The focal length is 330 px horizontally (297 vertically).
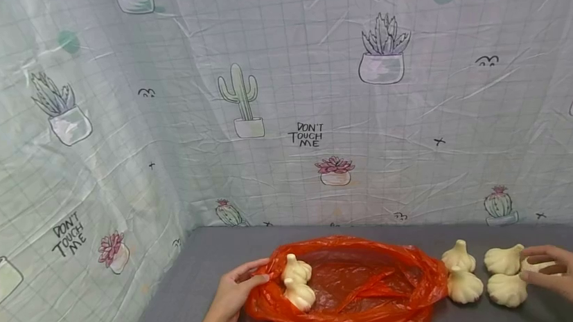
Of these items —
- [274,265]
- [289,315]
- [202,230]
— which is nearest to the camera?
[289,315]

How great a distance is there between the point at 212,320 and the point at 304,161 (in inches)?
14.74

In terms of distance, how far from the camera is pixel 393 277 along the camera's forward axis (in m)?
0.60

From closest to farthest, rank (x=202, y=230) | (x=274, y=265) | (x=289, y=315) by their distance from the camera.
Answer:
1. (x=289, y=315)
2. (x=274, y=265)
3. (x=202, y=230)

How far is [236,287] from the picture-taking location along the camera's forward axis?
550mm

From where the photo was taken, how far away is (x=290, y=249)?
63.9cm

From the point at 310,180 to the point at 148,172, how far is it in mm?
349

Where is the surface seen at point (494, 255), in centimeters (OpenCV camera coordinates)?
(39.0, 19.5, 57.4)

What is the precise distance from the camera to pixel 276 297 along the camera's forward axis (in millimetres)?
537

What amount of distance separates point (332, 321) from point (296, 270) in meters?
0.14

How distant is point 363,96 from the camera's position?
603 mm

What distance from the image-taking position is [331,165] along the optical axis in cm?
69.9

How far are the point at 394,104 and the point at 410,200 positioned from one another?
0.816ft

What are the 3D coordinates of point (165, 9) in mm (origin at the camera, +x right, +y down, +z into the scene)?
(-198, -274, 575)

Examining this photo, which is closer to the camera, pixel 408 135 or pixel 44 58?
pixel 44 58

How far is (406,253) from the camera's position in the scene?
1.936 feet

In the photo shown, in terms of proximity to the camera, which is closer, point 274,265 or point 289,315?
point 289,315

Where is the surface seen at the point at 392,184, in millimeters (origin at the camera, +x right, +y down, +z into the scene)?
(228, 57, 688)

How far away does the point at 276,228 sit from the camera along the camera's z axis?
81.4cm

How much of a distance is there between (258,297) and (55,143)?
1.359 feet

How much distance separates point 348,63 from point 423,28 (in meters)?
0.13

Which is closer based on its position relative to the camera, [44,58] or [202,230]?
[44,58]

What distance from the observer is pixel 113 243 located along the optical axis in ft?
1.93
